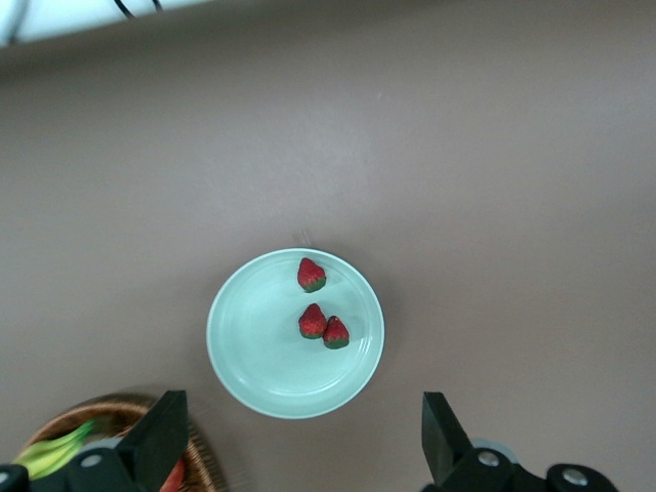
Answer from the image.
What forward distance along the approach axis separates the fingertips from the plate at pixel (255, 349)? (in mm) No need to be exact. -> 295
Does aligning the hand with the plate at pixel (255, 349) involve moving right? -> Nope.
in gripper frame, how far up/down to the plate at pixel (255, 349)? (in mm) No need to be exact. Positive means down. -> 79
